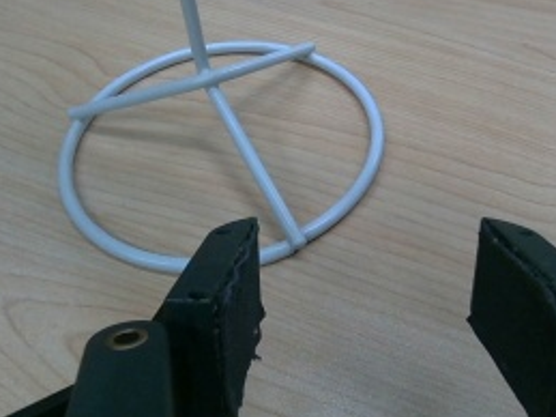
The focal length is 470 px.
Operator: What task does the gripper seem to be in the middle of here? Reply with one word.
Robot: Reaching
Operator: Compare the depth of the spot at pixel (522, 89) and the rack at (239, 136). Which is farther?
Robot: The spot at pixel (522, 89).
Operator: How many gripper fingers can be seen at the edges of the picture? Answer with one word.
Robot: Two
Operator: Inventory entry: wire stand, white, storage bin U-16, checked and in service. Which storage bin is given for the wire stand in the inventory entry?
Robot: The wire stand is listed in storage bin U-16.
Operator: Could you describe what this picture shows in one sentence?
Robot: A white wire object with a round base and crossing bars sits on a light wood-grain surface, with dark gripper fingers in the foreground.
